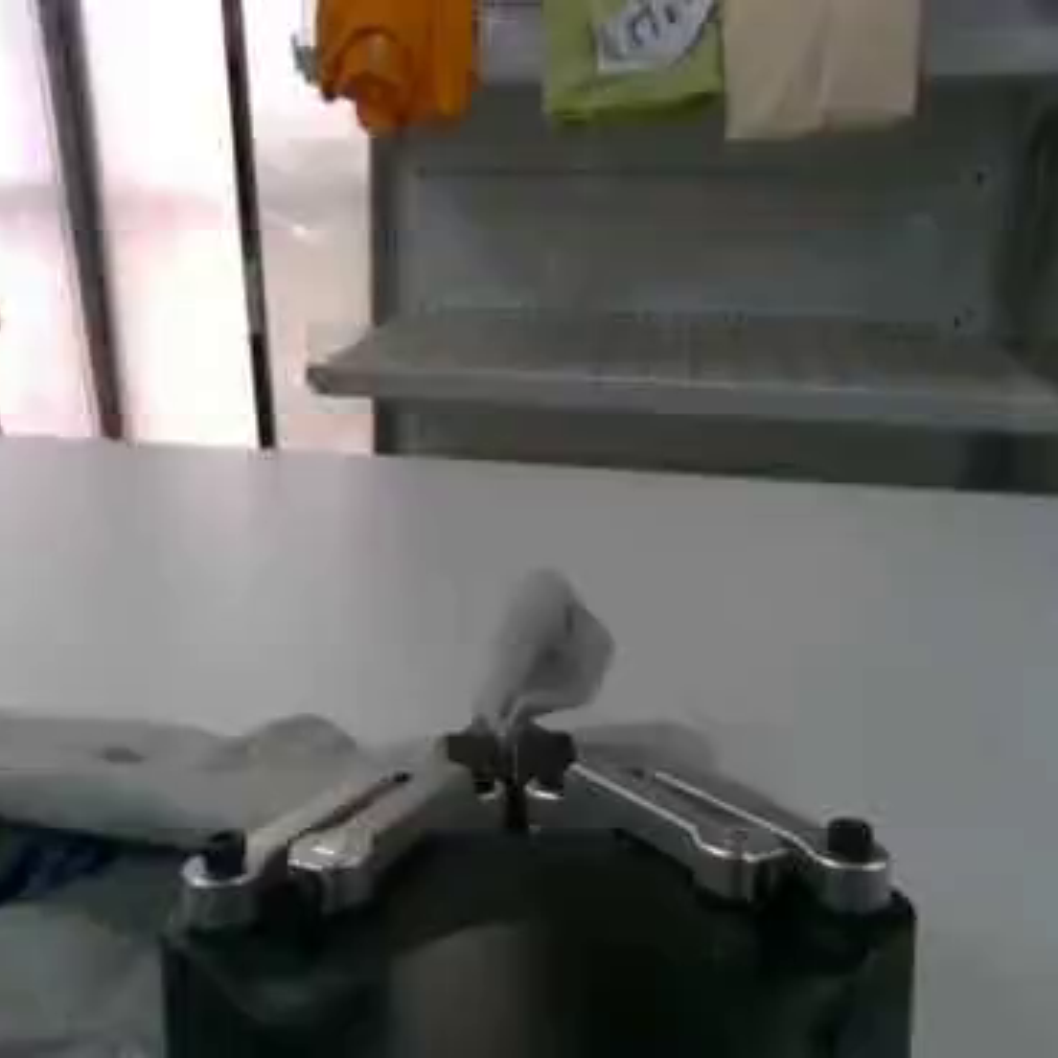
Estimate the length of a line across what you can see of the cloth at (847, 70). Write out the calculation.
True size ≈ 19.0 cm
Opposite edges: (725, 70), (918, 70)
Apparent size = 918 − 725 = 193 px
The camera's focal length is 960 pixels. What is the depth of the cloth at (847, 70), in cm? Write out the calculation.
Depth = focal length × true size ÷ apparent size = 960 × 19.0 ÷ 193 = 94.5 cm
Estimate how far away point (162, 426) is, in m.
1.987
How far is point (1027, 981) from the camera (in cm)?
23.9
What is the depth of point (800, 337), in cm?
130.2
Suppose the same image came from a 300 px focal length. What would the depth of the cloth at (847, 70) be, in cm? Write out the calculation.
Depth = focal length × true size ÷ apparent size = 300 × 19.0 ÷ 193 = 29.5 cm
